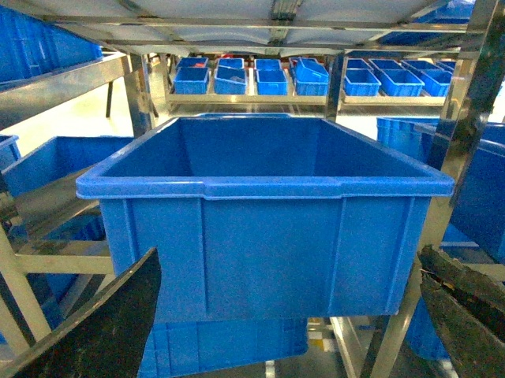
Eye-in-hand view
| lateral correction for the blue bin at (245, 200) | left |
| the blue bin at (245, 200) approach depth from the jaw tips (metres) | 0.172 |
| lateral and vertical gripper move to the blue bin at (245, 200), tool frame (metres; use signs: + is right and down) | -0.020, 0.081 |
